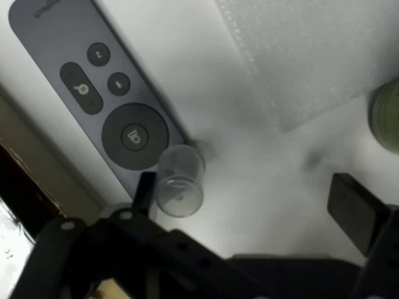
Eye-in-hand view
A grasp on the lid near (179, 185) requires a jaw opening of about 21 mm.
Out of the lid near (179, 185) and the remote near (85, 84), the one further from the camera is the remote.
